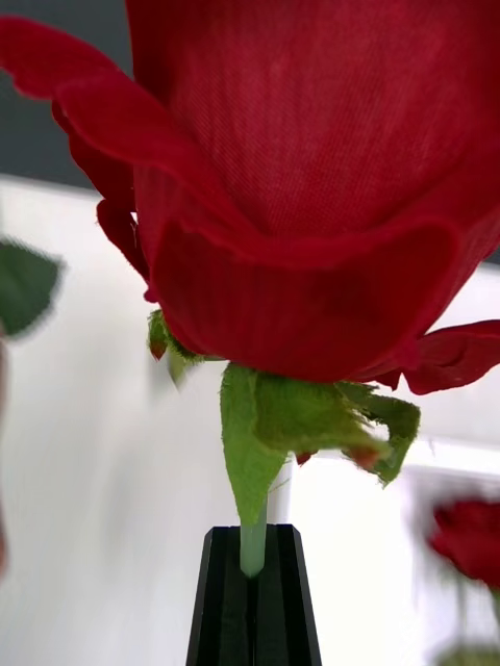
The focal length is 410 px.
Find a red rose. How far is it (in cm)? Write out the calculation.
Pixel: (471, 537)
Edge pixels: (464, 501), (464, 574)
Span in the image = 574 − 501 = 73 px
True span ≈ 5.2 cm
Depth = focal length × true span ÷ span in the image = 410 × 5.2 ÷ 73 = 29.2 cm
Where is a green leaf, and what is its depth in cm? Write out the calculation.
Pixel: (26, 285)
Edge pixels: (30, 250), (30, 325)
Span in the image = 325 − 250 = 75 px
True span ≈ 6.3 cm
Depth = focal length × true span ÷ span in the image = 410 × 6.3 ÷ 75 = 34.4 cm
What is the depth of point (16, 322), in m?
0.338
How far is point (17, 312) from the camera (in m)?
0.337
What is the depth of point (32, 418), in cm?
33.2
